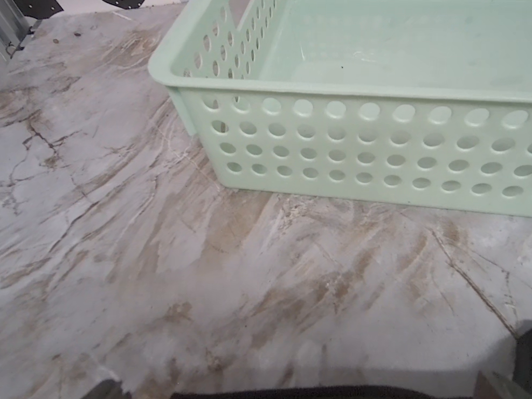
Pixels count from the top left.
Could you tell me how far to the left or right the mint green perforated basket at (x=463, y=155) is from the fingers?
A. left: 73 mm B. right: 73 mm
Answer: B
what depth is the mint green perforated basket at (x=463, y=155) at
A. 287 mm B. 166 mm
Answer: B
